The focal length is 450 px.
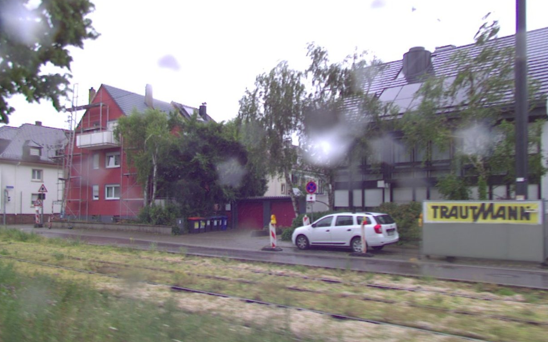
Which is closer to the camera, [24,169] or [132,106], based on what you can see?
[132,106]

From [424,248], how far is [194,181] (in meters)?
17.6

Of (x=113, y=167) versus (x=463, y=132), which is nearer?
(x=463, y=132)

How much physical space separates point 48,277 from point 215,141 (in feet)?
69.8

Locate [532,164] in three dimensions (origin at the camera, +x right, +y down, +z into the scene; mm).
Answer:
(9674, -236, 17535)

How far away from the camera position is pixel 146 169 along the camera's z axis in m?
28.5

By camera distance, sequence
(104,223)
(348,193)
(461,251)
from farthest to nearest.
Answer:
(104,223) → (348,193) → (461,251)

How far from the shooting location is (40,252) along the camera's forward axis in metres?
17.4

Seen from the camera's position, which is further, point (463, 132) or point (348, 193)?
point (348, 193)

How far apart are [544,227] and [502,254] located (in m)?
1.38

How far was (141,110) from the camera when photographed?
40.8 metres

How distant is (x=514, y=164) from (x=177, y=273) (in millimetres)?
14283

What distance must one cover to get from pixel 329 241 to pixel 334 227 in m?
0.59

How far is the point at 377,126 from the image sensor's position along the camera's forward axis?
2192 cm

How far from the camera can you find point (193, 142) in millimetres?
30983

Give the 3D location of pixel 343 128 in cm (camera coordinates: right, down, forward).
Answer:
(309, -182, 2048)

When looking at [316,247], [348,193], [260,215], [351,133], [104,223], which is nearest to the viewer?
[316,247]

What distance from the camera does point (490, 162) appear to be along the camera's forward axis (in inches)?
772

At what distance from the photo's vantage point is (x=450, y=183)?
62.8ft

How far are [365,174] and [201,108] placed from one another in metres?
27.2

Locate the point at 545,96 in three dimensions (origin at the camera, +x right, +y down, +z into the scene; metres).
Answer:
(10.54, -2.80, 18.35)

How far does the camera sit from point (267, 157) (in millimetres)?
24335

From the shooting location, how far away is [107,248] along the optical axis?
17.7 meters
